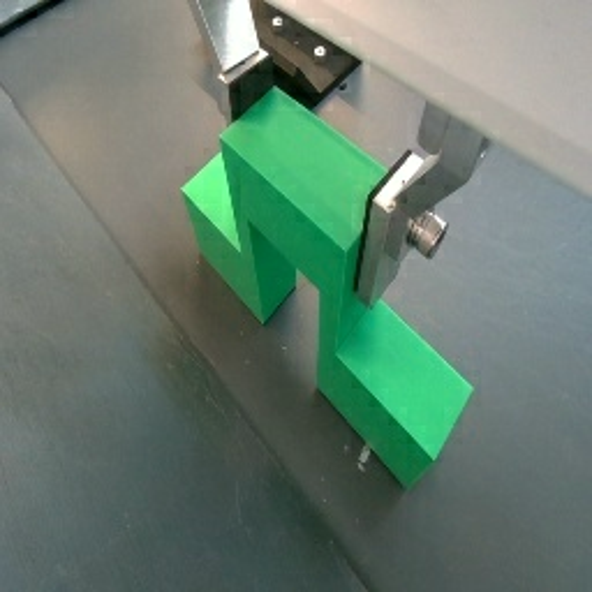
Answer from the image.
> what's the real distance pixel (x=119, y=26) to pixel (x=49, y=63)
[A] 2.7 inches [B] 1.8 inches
[A]
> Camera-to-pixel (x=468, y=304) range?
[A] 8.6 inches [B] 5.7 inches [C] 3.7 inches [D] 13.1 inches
[A]
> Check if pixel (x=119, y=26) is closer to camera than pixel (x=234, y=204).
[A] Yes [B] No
[B]
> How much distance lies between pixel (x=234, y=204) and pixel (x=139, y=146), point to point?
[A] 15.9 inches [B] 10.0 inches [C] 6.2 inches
[C]
